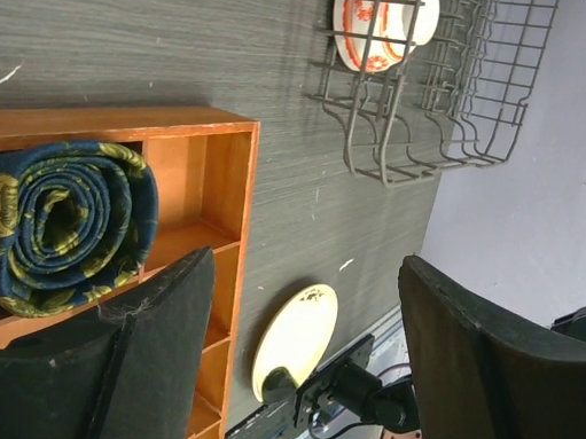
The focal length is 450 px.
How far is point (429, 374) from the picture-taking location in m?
0.111

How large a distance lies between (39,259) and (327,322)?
41.3cm

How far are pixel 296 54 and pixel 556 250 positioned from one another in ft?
1.988

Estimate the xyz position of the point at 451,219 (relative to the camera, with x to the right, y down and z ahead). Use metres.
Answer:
(0.302, 0.000, 0.842)

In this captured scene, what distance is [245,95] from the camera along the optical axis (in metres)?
0.352

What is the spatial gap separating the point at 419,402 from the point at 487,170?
74.1cm

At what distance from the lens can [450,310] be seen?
9.4cm

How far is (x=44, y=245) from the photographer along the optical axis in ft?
0.755

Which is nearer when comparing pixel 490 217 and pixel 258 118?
pixel 258 118

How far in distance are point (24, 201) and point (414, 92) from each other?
1.597ft

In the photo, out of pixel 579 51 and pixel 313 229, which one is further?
pixel 579 51

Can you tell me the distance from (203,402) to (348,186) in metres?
0.277

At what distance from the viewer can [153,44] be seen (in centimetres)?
27.7

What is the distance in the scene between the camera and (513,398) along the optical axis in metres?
0.066

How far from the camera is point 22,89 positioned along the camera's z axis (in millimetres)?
231

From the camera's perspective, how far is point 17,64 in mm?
226

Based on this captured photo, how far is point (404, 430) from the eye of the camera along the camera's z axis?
0.600 meters

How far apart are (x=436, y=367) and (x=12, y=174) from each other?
16.6 centimetres

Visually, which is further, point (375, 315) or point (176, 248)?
point (375, 315)

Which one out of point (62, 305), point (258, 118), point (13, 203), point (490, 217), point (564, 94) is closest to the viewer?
point (13, 203)

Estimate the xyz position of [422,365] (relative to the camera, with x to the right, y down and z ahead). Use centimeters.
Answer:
(3.4, 3.8, 11.7)

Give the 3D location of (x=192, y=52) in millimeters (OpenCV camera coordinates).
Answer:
(-67, -112, 300)

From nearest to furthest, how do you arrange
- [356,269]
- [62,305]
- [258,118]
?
[62,305]
[258,118]
[356,269]
